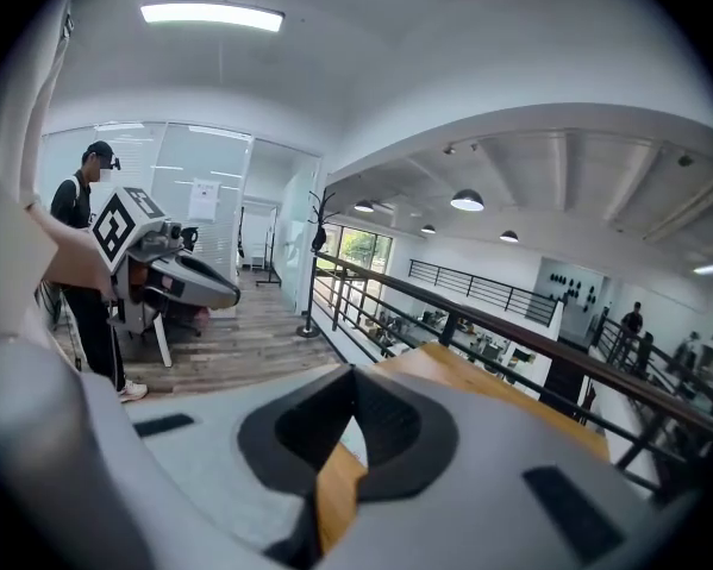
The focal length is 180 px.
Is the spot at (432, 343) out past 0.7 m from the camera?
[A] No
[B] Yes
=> B
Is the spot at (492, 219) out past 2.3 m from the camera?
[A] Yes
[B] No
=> A
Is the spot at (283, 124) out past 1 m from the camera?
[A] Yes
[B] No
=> A
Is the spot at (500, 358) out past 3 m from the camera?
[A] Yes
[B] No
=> A
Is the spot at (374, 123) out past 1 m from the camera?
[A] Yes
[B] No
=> A
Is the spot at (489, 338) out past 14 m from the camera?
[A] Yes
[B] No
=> B
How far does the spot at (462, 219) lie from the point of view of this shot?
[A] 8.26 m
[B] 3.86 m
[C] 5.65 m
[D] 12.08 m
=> C
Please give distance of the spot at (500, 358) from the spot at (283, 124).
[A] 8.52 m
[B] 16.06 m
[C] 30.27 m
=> A
